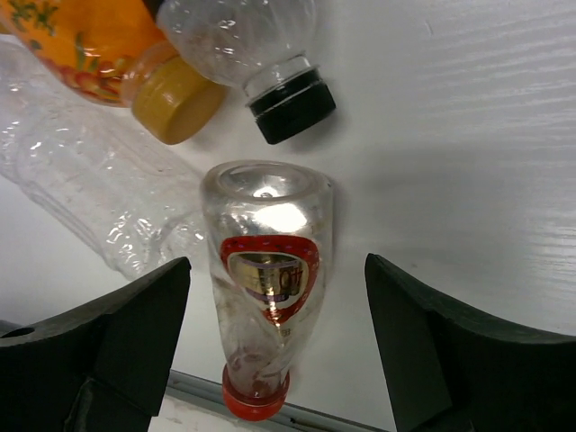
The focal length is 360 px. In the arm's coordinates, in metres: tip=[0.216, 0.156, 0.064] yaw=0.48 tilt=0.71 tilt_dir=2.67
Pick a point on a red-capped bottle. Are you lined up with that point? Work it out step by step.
Red-capped bottle: at (265, 288)
Going straight down, the gripper lands at: (277, 264)
Error right in the picture ≈ -0.001 m
Error up in the picture ≈ -0.006 m
Picture right, in the arm's axes = (cos(yaw), sin(yaw)) = (cos(0.48), sin(0.48)) = (0.887, 0.462)
Picture up, in the arm's axes = (-sin(yaw), cos(yaw)) = (-0.462, 0.887)
Move = error right · picture right + error up · picture up = -0.001 · (0.887, 0.462) + (-0.006) · (-0.462, 0.887) = (0.002, -0.006) m
Target = tip + move = (0.216, 0.156) + (0.002, -0.006) = (0.218, 0.150) m
Distance to move = √(0.002² + (-0.006)²) = 0.006 m
Lined up (within 0.02 m)? 0.006 < 0.02, so yes
